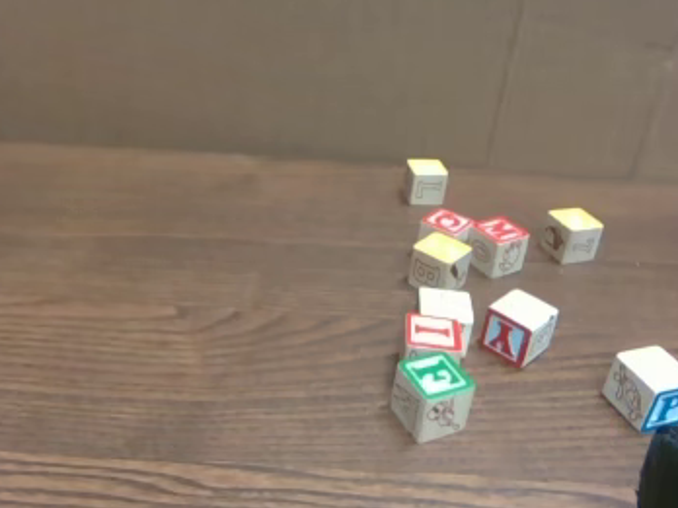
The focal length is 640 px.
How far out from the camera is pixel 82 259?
0.43 metres

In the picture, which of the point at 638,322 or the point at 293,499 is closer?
the point at 293,499

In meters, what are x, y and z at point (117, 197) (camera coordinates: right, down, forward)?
(-0.186, -0.048, 0.520)

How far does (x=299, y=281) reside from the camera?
43.7 centimetres

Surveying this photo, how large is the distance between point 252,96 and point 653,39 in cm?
36.7

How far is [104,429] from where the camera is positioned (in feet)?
1.02

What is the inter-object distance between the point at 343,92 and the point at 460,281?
251 mm

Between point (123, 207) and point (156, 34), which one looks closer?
point (123, 207)

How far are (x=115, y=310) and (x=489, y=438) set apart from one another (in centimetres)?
23.3

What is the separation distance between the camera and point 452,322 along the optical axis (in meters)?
0.36

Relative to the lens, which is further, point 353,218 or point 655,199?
point 655,199

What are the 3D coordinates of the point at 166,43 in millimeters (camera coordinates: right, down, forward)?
(-163, -198, 581)

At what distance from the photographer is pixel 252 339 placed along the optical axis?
14.93 inches

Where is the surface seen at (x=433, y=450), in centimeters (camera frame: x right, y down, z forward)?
(4.6, 9.8, 32.1)

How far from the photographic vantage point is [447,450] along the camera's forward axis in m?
0.32

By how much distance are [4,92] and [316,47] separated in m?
0.32

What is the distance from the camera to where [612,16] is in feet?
1.84

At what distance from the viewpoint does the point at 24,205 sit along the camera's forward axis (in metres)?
0.50

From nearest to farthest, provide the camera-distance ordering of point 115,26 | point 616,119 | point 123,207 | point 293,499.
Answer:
point 293,499 → point 123,207 → point 115,26 → point 616,119

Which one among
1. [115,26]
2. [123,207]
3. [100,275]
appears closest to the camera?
[100,275]

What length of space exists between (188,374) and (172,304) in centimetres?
6.7

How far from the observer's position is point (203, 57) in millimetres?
587

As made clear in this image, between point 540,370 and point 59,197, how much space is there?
1.286ft
